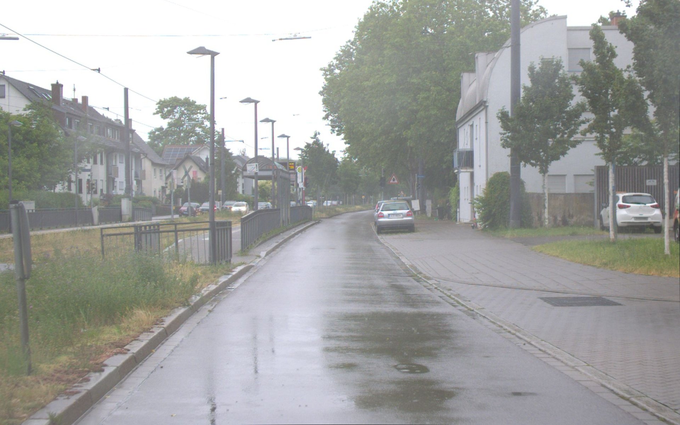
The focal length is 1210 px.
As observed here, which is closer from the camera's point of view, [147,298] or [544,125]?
[147,298]

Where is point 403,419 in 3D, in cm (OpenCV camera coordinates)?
(45, 143, 826)

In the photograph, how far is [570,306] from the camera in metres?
16.8

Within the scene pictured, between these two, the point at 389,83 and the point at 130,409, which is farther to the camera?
the point at 389,83

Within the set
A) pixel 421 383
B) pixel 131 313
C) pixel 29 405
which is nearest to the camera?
pixel 29 405

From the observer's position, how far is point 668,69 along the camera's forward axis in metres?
22.9

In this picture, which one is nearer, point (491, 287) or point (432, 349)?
point (432, 349)

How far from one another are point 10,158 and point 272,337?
68.3 m

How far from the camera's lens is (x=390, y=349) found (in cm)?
1206

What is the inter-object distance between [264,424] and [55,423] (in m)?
1.38

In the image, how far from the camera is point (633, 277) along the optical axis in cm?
2114

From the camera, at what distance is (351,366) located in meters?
10.9

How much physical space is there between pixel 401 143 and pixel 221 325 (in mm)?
63847

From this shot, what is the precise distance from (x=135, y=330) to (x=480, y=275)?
40.5ft

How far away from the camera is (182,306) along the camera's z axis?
1520cm

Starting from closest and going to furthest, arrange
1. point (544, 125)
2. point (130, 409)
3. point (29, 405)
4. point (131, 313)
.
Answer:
point (29, 405) → point (130, 409) → point (131, 313) → point (544, 125)

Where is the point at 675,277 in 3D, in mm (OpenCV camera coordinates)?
(5822, 1194, 20899)

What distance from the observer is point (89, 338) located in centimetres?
1162

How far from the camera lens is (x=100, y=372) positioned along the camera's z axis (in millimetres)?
9720

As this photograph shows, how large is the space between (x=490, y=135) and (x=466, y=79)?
594 inches

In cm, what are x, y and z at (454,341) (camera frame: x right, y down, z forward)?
(123, 139, 1270)

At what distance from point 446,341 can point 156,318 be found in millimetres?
3121

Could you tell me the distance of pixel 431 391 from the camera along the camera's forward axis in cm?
946
